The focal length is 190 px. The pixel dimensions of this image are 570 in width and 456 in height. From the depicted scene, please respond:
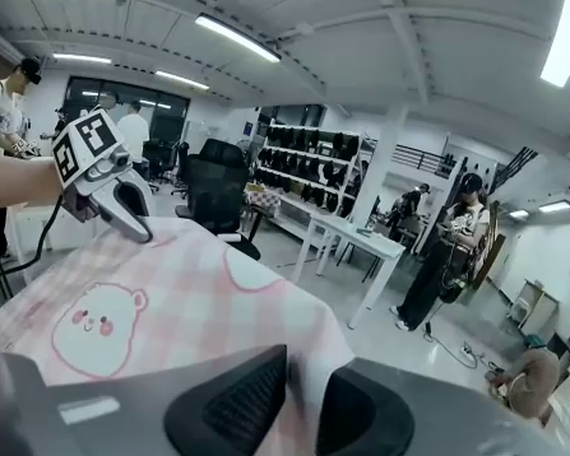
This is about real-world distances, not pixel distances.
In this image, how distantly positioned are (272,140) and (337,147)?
5.189ft

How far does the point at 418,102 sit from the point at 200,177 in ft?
9.867

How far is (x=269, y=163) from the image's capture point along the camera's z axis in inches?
144.93

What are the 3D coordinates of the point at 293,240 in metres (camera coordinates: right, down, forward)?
(0.150, 0.203, 3.246)

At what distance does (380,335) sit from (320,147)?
2.685 meters

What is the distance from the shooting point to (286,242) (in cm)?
302.9

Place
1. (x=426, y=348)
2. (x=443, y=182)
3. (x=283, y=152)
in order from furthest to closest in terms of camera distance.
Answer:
1. (x=443, y=182)
2. (x=283, y=152)
3. (x=426, y=348)

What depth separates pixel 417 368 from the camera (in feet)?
3.521

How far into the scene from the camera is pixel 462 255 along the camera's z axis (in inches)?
49.80

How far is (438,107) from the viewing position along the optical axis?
6.681 ft

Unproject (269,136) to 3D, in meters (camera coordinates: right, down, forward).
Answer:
(-0.312, -1.814, 3.724)

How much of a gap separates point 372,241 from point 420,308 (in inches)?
35.85

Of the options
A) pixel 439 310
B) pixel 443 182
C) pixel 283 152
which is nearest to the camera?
pixel 439 310

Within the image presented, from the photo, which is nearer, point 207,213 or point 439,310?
point 207,213

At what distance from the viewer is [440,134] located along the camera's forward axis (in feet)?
19.657

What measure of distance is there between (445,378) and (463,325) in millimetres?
1401

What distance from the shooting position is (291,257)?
252.1 cm

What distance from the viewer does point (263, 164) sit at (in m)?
3.793

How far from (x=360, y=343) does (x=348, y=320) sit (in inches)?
10.63

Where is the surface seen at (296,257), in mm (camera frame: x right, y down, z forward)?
(154, 403, 2562)

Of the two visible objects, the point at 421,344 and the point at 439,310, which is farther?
the point at 439,310

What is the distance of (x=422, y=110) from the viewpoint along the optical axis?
2.215 metres

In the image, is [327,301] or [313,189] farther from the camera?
[313,189]
